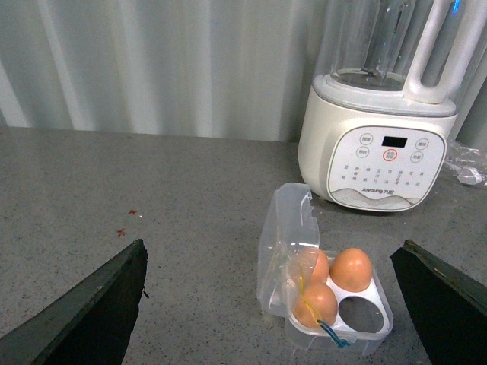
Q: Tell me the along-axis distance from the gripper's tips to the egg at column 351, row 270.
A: Approximately 15.2 centimetres.
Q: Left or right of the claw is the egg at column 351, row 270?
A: Easy: right.
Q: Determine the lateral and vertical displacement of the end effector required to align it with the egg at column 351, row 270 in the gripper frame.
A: Move the gripper 10.4 centimetres right and 16.3 centimetres down.
